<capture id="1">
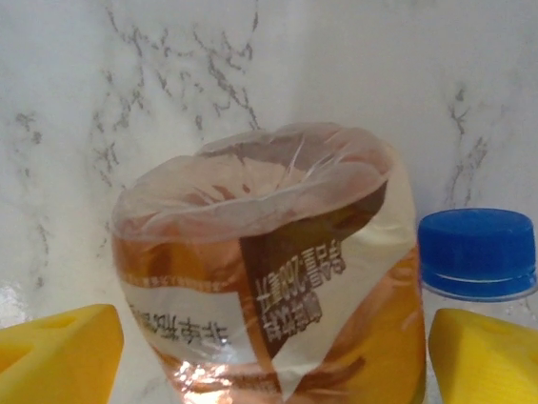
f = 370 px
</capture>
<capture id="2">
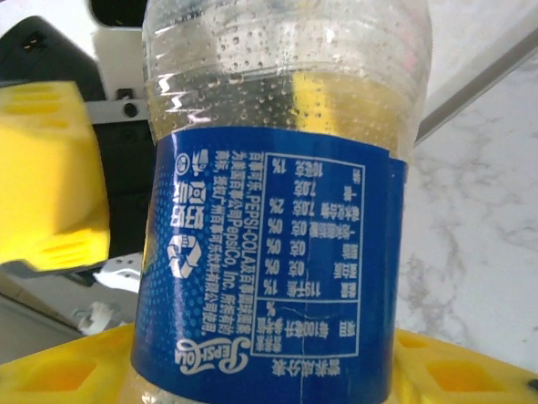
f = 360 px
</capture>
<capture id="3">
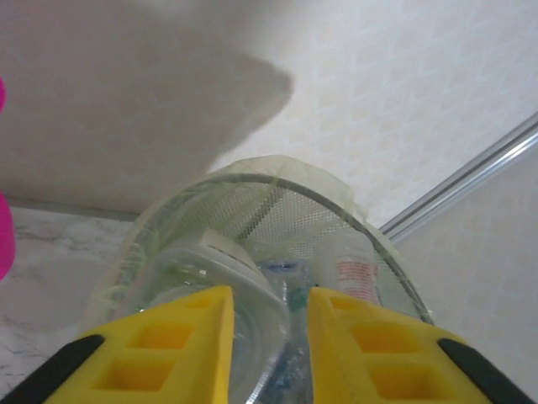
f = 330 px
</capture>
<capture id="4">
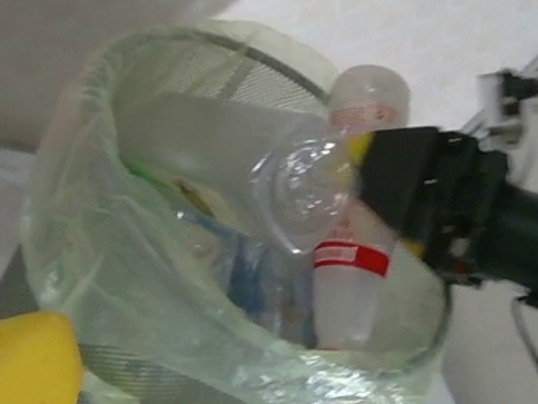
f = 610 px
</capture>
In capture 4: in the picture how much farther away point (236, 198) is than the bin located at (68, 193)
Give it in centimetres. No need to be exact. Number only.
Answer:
7
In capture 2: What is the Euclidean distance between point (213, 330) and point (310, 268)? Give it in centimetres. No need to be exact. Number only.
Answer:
2
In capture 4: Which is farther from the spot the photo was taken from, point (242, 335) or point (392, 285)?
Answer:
point (392, 285)
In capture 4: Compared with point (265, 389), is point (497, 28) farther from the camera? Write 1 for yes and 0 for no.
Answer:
1
